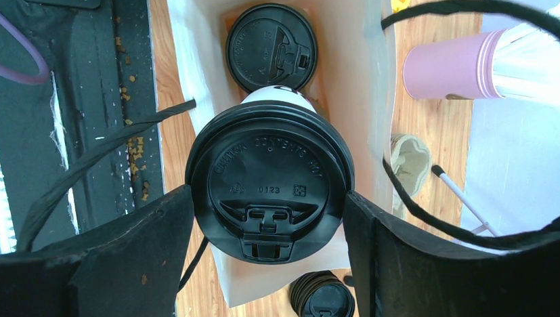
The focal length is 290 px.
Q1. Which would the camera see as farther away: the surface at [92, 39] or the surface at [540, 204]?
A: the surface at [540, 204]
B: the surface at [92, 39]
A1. A

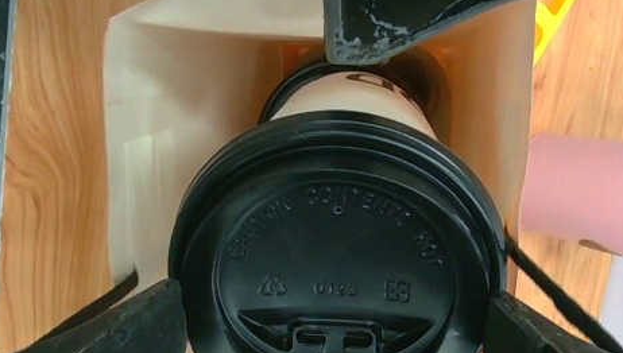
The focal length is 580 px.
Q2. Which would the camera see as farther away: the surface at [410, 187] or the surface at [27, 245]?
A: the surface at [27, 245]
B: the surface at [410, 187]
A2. A

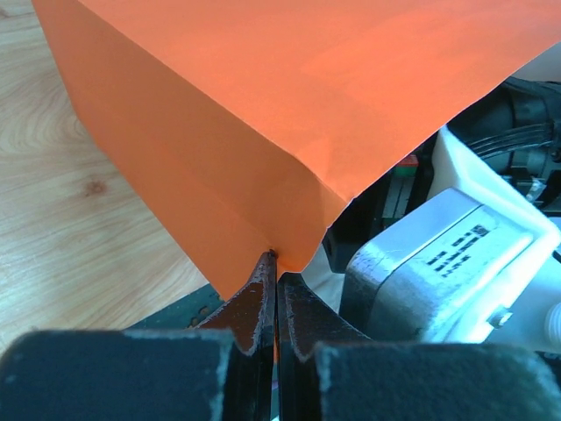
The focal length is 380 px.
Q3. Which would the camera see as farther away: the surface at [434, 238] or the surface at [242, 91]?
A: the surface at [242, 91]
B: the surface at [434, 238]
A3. A

